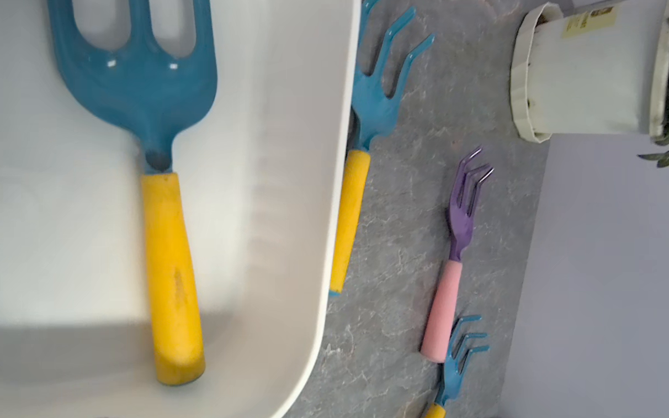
1. is the rake located at (x=169, y=246) closer than 11 inches to the camera
yes
2. What is the depth value of point (x=635, y=264)? Report lengths in inches. Tell me briefly.
Point (x=635, y=264) has a depth from the camera of 23.2 inches.
3. What distance separates the storage box located at (x=13, y=189) from the camera? Report lengths in inches. Answer in a sentence.
Seen from the camera, the storage box located at (x=13, y=189) lies at a depth of 5.5 inches.
4. Need to know if point (x=385, y=24) is further from the camera than point (x=594, y=18).
no
5. Depth reading at point (x=251, y=17)? Report lengths in inches. Tell me briefly.
Point (x=251, y=17) appears at a camera distance of 8.5 inches.
